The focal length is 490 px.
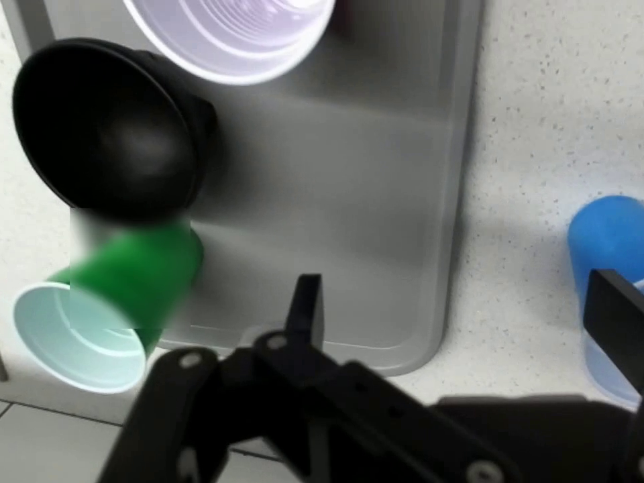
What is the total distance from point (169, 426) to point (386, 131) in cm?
27.4

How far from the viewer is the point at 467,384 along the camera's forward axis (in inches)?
17.16

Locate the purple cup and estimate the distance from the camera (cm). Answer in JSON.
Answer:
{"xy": [234, 40], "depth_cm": 24.2}

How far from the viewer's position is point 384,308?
0.410 meters

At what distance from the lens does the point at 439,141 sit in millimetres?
325

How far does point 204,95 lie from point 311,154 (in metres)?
0.084

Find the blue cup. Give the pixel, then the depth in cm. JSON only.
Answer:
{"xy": [620, 231], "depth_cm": 27.3}

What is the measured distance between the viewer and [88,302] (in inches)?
14.85

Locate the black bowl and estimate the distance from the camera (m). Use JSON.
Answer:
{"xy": [106, 127], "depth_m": 0.352}

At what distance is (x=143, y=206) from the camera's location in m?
0.356

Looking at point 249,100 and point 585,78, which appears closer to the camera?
point 585,78

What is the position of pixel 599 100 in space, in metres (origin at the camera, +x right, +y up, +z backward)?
(0.172, 0.088, -0.289)

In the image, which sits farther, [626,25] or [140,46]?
[140,46]

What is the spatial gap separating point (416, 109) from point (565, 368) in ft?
0.838

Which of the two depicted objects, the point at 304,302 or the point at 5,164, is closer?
the point at 304,302

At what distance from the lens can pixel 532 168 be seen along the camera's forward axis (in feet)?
1.054

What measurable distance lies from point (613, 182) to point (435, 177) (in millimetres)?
118

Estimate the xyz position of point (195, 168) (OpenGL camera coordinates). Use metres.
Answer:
(-0.077, 0.045, -0.307)

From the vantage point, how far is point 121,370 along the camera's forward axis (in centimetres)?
35.6

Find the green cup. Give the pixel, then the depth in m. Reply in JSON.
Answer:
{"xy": [131, 282], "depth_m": 0.332}

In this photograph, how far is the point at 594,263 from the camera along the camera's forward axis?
26.8 centimetres
